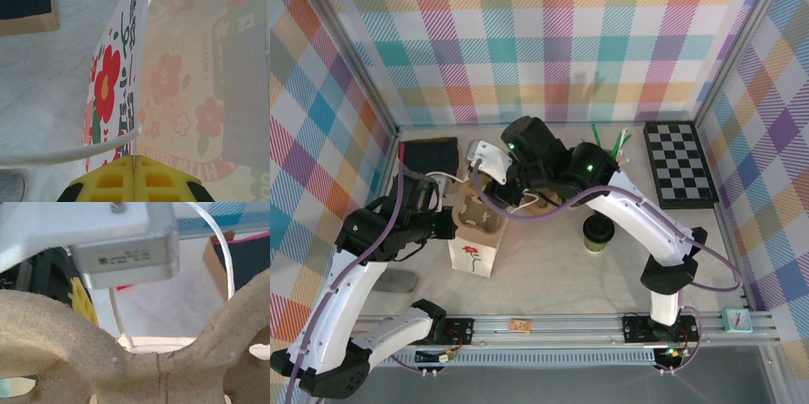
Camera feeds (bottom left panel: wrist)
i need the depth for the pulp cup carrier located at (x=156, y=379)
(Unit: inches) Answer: 2.9
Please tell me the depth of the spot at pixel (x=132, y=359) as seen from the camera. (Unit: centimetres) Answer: 7.4
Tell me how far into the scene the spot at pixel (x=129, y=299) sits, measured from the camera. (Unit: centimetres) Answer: 57.7
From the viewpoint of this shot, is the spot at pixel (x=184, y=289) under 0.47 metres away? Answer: No.
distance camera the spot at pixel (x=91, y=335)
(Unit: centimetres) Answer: 7.3
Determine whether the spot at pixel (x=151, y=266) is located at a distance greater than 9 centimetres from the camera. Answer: Yes.
